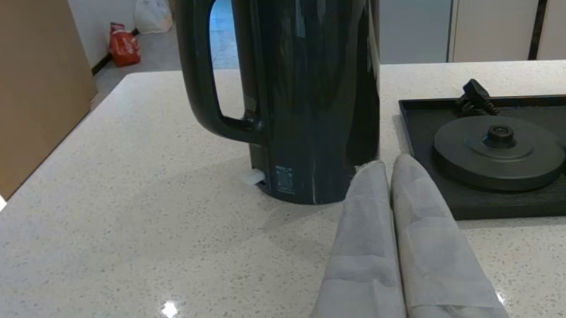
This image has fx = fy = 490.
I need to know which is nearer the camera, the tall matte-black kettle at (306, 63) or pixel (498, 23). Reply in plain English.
Between the tall matte-black kettle at (306, 63) and pixel (498, 23), the one closer to the camera is the tall matte-black kettle at (306, 63).
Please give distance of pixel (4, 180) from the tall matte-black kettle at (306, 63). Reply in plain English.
The estimated distance from the tall matte-black kettle at (306, 63) to pixel (4, 180) is 80.7 in.
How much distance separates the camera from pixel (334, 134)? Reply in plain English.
Looking through the camera, pixel (334, 134) is about 18.0 in away.
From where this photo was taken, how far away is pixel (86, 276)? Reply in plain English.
Pixel (86, 276) sits 17.2 in from the camera.
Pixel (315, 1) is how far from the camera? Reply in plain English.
The image puts pixel (315, 1) at a depth of 15.6 in.
